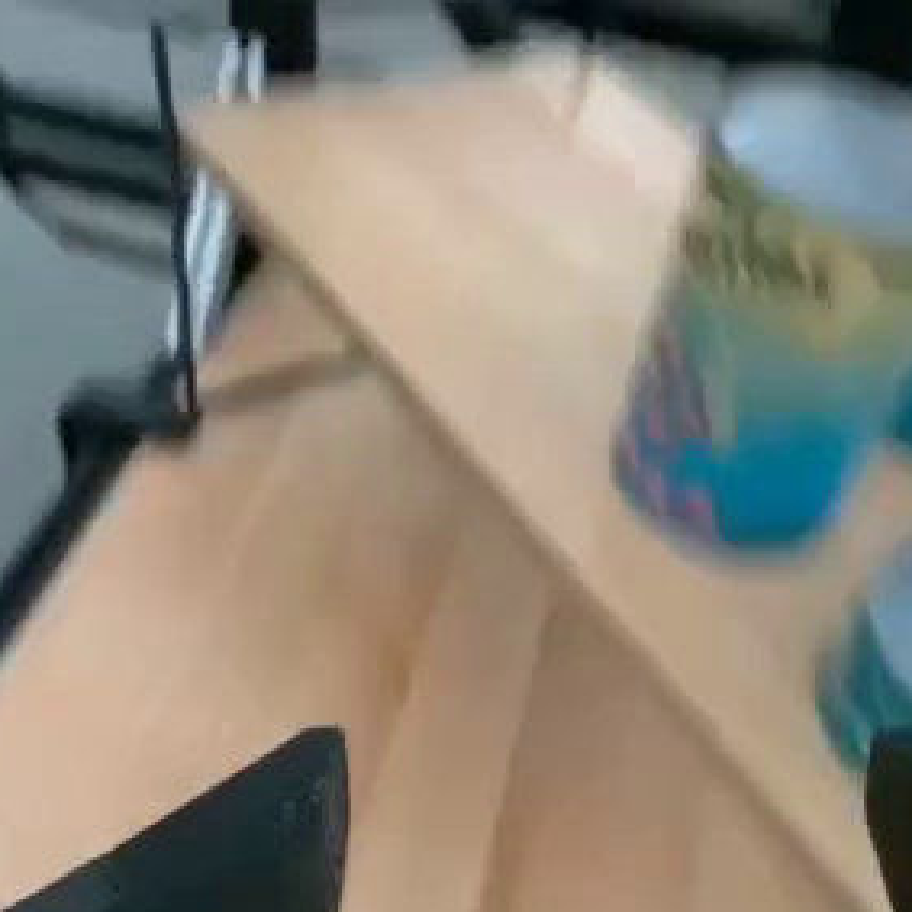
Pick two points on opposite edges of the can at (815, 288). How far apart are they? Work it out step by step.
Actual size: about 11.4 cm
Endpoints: (731, 543), (882, 90)
Apparent size = sqrt((882 - 731)^2 + (543 - 90)^2) = 478 px
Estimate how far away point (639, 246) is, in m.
0.374
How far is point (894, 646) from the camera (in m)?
0.225
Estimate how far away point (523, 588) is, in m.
0.456
